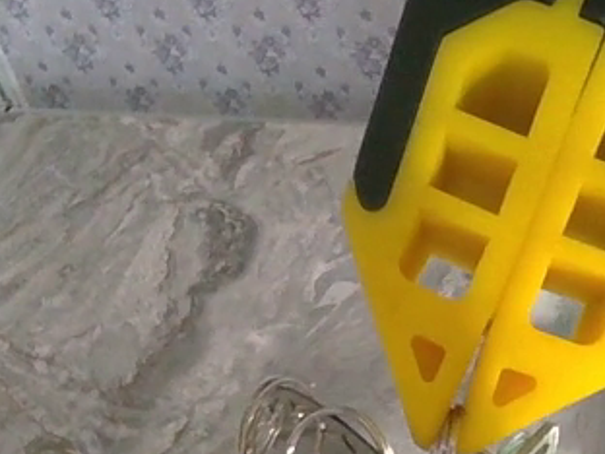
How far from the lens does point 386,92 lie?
0.10 meters

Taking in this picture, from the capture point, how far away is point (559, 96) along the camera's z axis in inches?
3.75

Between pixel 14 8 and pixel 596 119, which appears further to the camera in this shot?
pixel 14 8

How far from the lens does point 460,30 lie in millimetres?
99

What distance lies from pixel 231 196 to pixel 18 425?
26.1 cm

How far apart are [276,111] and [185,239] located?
27.1cm

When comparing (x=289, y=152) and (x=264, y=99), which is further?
(x=264, y=99)

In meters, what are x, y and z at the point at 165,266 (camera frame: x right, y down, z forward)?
(-0.110, 0.032, 0.639)

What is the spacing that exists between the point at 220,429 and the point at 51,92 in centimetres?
60.7

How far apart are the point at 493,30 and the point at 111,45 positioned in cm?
85.4

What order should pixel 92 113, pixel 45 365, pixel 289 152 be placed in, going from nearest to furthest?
1. pixel 45 365
2. pixel 289 152
3. pixel 92 113

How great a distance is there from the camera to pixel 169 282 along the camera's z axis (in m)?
0.62

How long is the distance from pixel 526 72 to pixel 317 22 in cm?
71.9

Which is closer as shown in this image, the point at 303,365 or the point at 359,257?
the point at 359,257

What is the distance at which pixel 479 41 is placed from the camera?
98 millimetres

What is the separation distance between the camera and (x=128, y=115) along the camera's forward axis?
0.84m

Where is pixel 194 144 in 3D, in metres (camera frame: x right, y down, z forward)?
(-0.105, -0.082, 0.775)

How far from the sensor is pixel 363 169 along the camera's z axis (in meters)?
0.10

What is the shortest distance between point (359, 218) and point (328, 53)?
0.73 meters

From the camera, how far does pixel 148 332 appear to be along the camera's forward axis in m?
0.58

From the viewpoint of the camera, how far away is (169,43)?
869mm

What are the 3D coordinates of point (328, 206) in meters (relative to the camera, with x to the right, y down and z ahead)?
(0.024, -0.018, 0.664)

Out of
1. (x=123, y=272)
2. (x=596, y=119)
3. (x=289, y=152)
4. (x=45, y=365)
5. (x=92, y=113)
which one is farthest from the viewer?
(x=92, y=113)
